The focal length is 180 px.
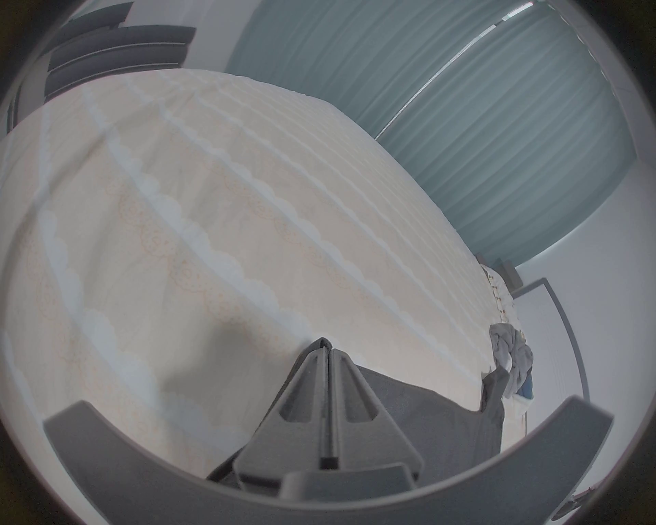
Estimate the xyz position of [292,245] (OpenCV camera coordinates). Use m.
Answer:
(-0.027, -0.013, 0.138)

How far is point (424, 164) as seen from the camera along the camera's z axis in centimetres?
111.8

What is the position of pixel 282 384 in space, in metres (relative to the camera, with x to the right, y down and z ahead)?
(-0.025, 0.068, 0.086)

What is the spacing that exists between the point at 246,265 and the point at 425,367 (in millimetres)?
204

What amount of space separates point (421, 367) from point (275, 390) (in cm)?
15.7

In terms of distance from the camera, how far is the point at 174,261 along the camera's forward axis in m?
0.081

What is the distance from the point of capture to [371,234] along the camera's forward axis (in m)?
0.220

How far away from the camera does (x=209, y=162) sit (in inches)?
4.97

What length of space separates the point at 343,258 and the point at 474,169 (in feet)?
5.035

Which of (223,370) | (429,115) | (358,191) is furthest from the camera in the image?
(429,115)

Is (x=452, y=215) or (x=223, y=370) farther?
(x=452, y=215)

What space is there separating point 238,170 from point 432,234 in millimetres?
461

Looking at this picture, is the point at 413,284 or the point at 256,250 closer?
the point at 256,250

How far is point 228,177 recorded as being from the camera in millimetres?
131

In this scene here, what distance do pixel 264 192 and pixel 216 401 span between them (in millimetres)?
155

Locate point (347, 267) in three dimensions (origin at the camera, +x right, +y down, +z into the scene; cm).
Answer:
(1.9, 0.4, 16.4)

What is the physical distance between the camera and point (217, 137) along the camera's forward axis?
146 millimetres

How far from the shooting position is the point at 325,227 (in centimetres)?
17.3

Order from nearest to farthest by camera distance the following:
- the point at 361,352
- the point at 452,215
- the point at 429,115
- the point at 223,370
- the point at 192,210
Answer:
the point at 223,370
the point at 192,210
the point at 361,352
the point at 429,115
the point at 452,215

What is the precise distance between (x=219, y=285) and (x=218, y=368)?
0.148 ft

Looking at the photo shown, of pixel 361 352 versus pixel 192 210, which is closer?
pixel 192 210

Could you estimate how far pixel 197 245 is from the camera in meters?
0.094

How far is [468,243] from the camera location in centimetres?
133.2
